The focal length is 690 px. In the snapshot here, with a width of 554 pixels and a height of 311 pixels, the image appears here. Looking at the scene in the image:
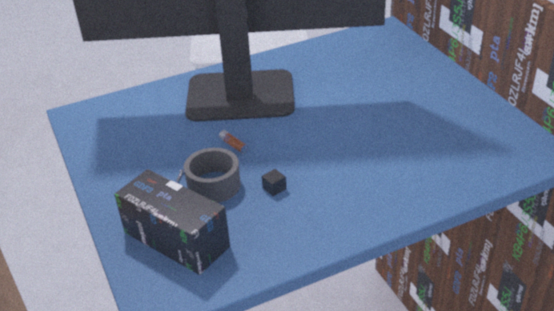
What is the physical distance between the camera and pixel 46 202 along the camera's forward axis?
2.599 meters

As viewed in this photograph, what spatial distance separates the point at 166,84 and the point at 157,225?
51.0 centimetres

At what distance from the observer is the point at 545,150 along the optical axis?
4.075 ft

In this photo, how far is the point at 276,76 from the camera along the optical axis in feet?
4.809

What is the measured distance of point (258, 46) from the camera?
2.521 meters

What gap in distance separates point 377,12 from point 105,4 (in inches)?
20.19

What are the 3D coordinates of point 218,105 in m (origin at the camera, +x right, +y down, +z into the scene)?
(-0.117, -0.102, 1.390)

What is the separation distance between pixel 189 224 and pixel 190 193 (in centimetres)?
7.0

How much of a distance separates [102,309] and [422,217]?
1.378 meters

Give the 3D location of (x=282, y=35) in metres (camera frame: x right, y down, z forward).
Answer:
(0.019, -0.450, 2.579)

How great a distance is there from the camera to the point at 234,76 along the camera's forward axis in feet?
4.476

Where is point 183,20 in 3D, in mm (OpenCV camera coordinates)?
(-177, -257, 1315)

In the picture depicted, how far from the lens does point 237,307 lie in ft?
3.324

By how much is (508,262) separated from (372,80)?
0.519 meters

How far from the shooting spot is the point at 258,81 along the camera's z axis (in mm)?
1452

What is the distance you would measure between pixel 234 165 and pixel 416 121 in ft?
1.265

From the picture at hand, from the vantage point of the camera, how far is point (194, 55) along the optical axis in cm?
249.2

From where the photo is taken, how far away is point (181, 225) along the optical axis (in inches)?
39.82
